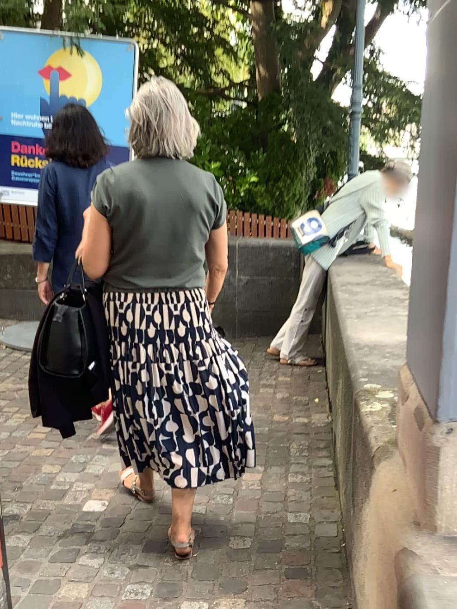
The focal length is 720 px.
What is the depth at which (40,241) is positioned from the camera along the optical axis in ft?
12.2

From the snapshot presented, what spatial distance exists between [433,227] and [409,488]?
0.55 meters

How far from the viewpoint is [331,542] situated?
266 cm

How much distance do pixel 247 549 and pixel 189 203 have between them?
1.28m

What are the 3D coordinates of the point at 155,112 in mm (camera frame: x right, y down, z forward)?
(-238, -627, 2414)

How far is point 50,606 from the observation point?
2274 mm

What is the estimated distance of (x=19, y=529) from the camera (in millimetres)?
2794

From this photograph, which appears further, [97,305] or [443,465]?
[97,305]

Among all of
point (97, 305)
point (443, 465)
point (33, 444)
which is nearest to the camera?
point (443, 465)

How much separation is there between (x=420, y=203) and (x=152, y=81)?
3.99 ft

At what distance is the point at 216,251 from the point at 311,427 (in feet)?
5.25

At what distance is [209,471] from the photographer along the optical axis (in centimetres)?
257

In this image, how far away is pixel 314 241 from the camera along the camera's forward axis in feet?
16.1

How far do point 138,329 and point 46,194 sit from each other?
1.44 m

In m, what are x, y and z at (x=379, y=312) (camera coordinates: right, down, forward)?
(0.72, 0.04, 3.42)

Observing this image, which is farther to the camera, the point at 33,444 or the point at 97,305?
the point at 33,444

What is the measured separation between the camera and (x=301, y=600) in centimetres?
230

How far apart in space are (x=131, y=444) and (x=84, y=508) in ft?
1.82

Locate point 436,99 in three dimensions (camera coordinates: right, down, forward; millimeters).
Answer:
(430, -424, 1504)

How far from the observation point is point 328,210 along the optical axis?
493 cm

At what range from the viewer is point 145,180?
2401 millimetres

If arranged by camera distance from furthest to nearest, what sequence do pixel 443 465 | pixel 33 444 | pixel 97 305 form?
1. pixel 33 444
2. pixel 97 305
3. pixel 443 465
